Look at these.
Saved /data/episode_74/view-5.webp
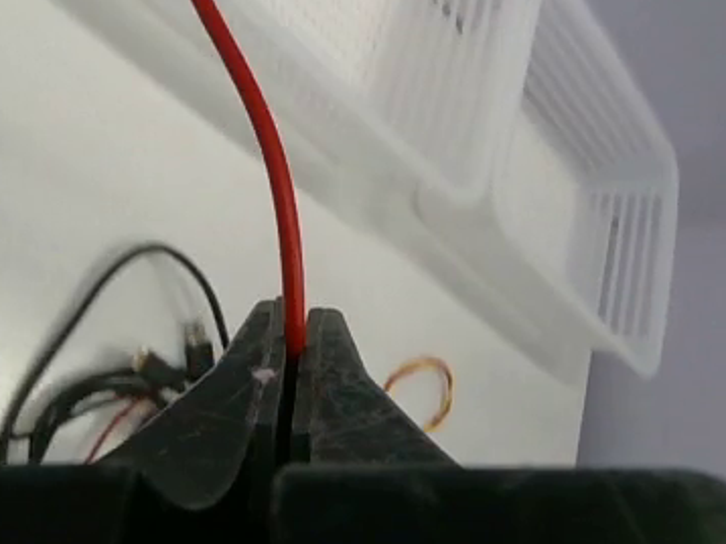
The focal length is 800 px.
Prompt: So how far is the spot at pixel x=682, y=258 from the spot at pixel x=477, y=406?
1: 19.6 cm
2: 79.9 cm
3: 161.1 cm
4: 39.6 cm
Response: 4

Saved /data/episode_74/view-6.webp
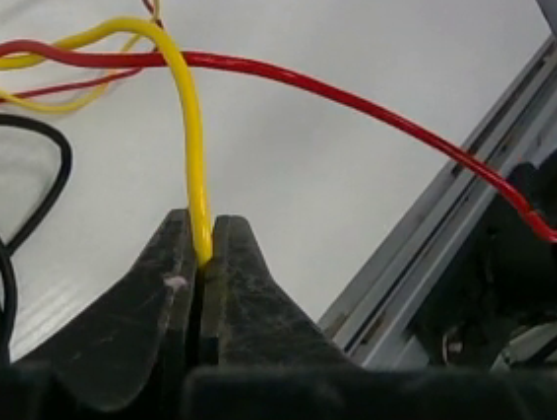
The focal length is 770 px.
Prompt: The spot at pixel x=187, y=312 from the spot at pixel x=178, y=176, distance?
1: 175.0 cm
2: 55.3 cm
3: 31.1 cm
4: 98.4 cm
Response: 3

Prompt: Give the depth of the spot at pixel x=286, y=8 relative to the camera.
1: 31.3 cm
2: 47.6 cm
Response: 2

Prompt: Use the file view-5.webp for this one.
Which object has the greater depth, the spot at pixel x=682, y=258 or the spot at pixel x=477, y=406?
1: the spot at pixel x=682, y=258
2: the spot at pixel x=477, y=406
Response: 1

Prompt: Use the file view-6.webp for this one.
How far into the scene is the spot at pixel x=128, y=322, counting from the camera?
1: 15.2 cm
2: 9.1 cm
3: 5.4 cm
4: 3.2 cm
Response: 2

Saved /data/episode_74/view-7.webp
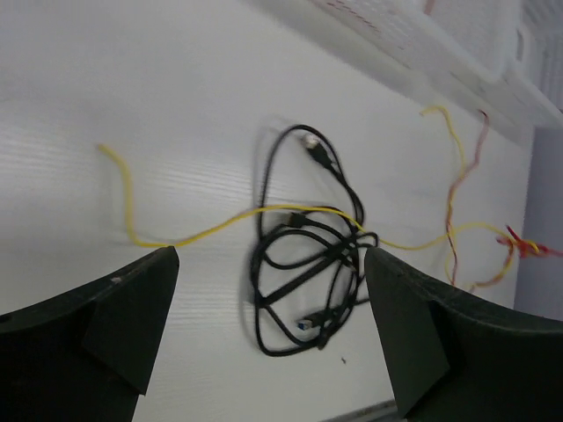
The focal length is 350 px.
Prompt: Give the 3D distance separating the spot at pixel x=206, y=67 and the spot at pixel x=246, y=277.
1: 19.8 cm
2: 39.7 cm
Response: 1

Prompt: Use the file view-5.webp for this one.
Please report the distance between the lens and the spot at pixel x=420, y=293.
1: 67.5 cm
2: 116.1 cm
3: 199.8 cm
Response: 1

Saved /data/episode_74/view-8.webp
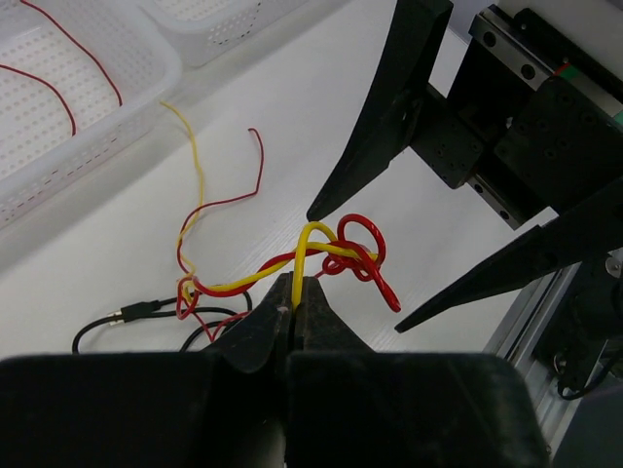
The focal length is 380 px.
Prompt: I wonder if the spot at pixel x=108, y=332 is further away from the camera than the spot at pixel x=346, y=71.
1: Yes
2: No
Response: 2

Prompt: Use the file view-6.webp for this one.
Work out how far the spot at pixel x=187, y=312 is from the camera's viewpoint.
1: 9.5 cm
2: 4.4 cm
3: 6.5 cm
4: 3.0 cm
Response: 1

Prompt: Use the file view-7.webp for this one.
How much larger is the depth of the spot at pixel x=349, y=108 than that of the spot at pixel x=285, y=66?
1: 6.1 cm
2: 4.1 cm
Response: 1

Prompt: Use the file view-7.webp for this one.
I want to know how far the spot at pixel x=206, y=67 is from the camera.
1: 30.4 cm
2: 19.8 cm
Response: 1

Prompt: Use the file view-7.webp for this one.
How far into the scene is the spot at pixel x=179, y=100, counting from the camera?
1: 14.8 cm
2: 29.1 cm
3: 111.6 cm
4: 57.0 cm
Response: 2

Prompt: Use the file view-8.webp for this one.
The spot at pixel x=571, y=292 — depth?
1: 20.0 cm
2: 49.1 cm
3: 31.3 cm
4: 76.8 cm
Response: 2

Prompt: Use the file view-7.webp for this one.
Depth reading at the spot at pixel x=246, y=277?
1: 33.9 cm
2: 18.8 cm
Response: 1

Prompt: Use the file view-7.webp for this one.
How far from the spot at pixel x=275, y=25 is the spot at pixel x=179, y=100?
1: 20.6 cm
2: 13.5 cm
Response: 2

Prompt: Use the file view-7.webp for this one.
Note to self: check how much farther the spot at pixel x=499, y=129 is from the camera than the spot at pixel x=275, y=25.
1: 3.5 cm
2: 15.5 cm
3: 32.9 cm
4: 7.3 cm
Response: 3

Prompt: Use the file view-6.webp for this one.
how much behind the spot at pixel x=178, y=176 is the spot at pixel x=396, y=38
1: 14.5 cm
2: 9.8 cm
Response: 1

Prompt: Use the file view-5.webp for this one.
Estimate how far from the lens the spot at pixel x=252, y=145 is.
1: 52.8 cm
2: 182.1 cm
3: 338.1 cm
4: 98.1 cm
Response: 1

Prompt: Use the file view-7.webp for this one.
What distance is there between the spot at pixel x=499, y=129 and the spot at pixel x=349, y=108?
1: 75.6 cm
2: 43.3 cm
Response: 2

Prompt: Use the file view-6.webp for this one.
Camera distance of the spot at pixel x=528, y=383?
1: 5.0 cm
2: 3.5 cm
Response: 2

